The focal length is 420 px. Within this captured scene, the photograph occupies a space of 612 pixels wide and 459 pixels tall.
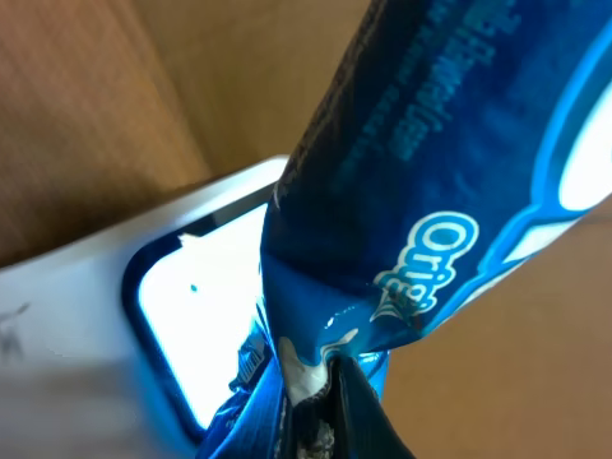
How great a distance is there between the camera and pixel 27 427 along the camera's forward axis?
0.128 metres

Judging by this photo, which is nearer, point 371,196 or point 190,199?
point 371,196

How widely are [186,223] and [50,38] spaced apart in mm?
118

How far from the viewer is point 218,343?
135 millimetres

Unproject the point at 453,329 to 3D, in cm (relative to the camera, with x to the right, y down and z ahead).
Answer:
(9.2, 6.2, 25.6)

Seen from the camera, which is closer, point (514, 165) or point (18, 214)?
point (514, 165)

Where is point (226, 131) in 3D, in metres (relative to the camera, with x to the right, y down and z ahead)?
(-0.046, -0.057, 0.243)

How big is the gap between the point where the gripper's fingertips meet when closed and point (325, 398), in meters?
0.015

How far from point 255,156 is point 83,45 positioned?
3.92 inches

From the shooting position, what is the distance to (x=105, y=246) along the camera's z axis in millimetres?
112

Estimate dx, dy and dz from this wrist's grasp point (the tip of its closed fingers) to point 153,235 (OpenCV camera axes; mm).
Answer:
(-46, -33, 26)

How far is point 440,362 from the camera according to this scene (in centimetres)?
27.2

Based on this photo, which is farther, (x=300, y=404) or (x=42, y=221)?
(x=42, y=221)

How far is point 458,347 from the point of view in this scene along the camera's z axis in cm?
26.2

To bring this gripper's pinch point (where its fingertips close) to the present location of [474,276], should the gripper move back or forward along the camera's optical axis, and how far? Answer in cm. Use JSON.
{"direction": "back", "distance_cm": 2.7}

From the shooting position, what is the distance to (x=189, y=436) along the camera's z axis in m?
0.125

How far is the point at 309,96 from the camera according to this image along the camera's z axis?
0.216 metres

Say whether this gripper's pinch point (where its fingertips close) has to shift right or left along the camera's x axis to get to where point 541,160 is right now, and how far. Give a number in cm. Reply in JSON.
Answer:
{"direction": "right", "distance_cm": 2.9}

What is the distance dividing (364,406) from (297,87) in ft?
0.591

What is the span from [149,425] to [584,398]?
0.832 ft

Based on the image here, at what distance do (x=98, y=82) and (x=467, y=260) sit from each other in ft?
0.627

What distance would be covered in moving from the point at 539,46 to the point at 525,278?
207mm

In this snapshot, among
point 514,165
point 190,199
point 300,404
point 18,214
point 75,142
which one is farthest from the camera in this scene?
point 75,142

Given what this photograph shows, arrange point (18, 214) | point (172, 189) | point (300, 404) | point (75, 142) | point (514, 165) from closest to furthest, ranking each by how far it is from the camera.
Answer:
point (514, 165)
point (300, 404)
point (18, 214)
point (75, 142)
point (172, 189)

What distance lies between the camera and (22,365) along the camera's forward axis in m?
0.115

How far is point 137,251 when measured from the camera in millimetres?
117

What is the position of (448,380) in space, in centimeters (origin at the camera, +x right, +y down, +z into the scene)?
(9.6, 10.2, 27.7)
